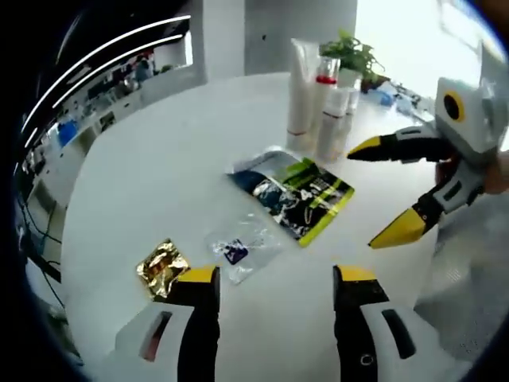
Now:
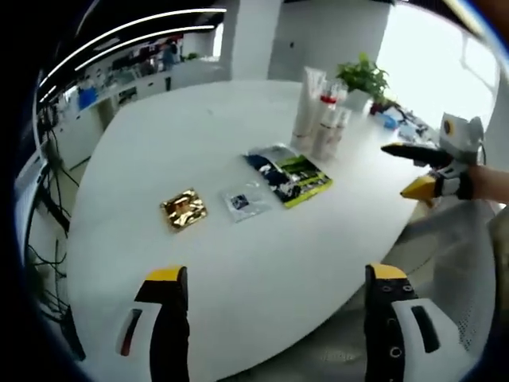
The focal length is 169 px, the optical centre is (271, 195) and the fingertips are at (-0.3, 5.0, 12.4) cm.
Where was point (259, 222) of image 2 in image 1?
[267, 279]
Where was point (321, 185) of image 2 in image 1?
[341, 199]
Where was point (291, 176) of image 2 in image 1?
[299, 193]
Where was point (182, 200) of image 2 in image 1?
[159, 259]
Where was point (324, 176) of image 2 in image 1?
[340, 183]
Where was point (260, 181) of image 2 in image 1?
[258, 211]
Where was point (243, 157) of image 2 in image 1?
[229, 177]
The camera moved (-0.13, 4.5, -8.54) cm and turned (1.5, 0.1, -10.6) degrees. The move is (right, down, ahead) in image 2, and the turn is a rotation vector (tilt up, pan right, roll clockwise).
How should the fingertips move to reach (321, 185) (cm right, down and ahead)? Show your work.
In image 1: (341, 199)
Lens distortion: small
Without the rotation = (341, 199) rotated by (-1.5, -0.1, 10.6) degrees = (338, 216)
Parallax in y = 216 - 185 = 31 px
Pixels from centre = 216 - 195 = 21 px
Depth = (focal length * move down - pixels from centre * move ahead) / parallax = (169 * 4.5 - 21 * (-8.54)) / 31 = (760.5 - (-179.34)) / 31 = 939.84 / 31 = 30.3 cm
Right of the camera ≈ 9.2 cm
Down from the camera ≈ -1.8 cm
Offset = (right, down, depth) - fingertips = (9.2, -1.8, 30.3) - (-0.3, 5.0, 12.4) = (9.5, -6.8, 17.9) cm
Between the fingers? no
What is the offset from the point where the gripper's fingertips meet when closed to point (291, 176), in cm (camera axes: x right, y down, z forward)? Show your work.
In image 1: (299, 193)
Lens distortion: small
Without the rotation = (299, 193) rotated by (-1.5, -0.1, 10.6) degrees = (298, 203)
Parallax in y = 203 - 176 = 27 px
Pixels from centre = 203 - 195 = 8 px
Depth = (focal length * move down - pixels from centre * move ahead) / parallax = (169 * 4.5 - 8 * (-8.54)) / 27 = (760.5 - (-68.32)) / 27 = 828.82 / 27 = 30.7 cm
Right of the camera = (x - centre x) * depth / focal length = (291 - 271) * 30.7 / 169 = 3.6 cm
Down from the camera = (y - centre y) * depth / focal length = (176 - 195) * 30.7 / 169 = -3.5 cm
Offset = (right, down, depth) - fingertips = (3.6, -3.5, 30.7) - (-0.3, 5.0, 12.4) = (3.9, -8.5, 18.3) cm
Between the fingers? no
